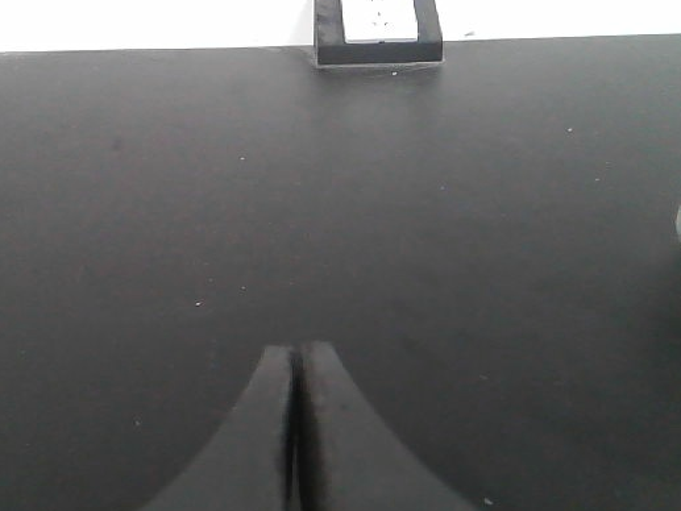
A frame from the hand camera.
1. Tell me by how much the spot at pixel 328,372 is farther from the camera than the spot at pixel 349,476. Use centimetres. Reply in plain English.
Around 3.1 centimetres, I think.
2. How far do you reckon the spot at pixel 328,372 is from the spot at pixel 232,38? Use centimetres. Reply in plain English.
About 77.8 centimetres apart.
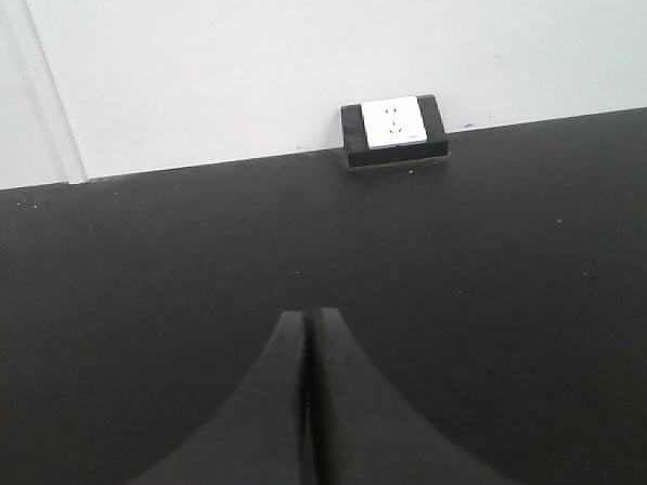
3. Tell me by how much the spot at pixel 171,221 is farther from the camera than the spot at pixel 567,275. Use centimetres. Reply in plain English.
Around 18.7 centimetres, I think.
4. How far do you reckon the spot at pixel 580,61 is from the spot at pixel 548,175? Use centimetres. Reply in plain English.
About 24.8 centimetres apart.
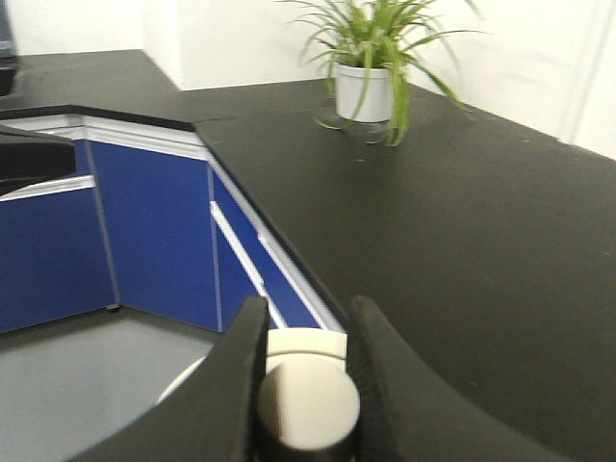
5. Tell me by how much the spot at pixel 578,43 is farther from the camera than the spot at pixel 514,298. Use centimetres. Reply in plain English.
Around 43.6 centimetres, I think.
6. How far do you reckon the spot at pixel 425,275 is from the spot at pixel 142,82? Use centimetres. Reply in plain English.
About 119.0 centimetres apart.
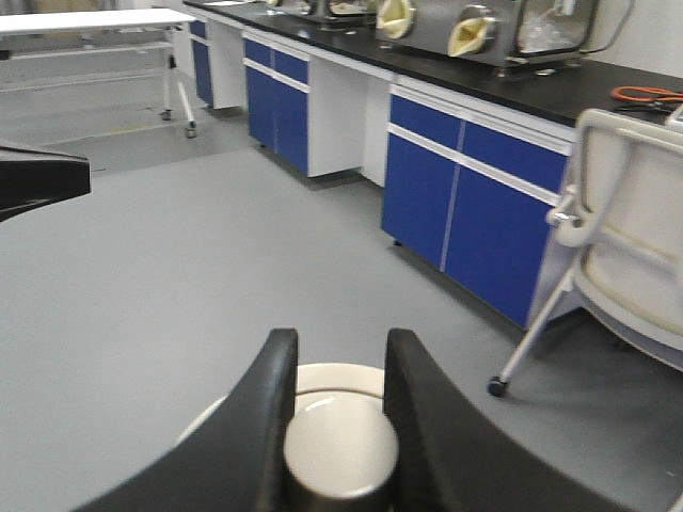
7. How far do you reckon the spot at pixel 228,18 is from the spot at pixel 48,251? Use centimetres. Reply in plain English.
About 167.6 centimetres apart.
